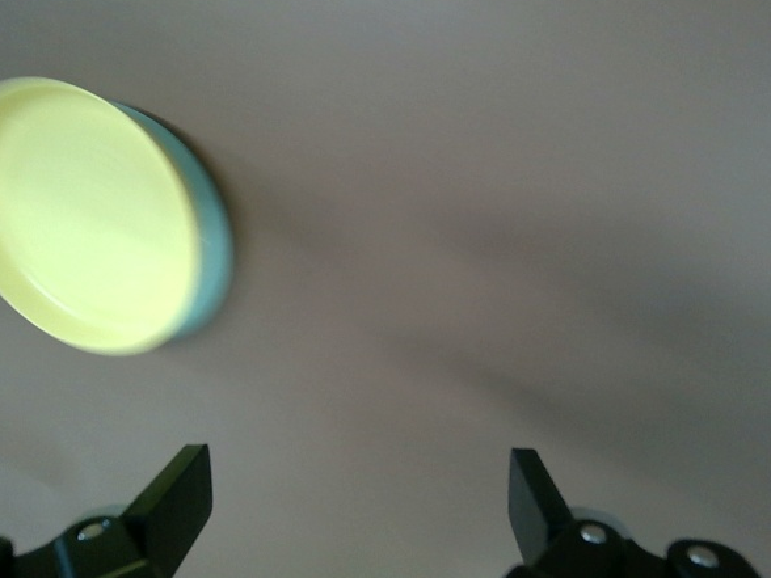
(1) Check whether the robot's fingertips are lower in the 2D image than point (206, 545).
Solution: no
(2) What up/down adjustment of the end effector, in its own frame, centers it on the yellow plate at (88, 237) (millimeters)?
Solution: up: 64
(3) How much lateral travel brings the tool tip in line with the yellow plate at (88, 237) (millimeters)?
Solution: left: 210
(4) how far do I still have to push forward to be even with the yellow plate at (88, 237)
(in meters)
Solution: 0.208
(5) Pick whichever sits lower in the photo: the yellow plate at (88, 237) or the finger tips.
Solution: the finger tips
